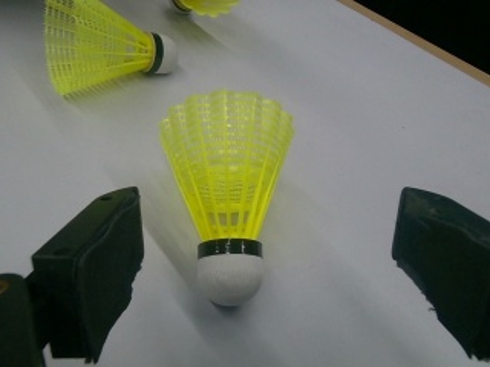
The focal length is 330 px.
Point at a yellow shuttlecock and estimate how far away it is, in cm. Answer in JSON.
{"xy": [225, 132], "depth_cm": 13.6}
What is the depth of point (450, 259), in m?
0.074
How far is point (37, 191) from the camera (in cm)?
15.7
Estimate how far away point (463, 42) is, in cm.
138.7
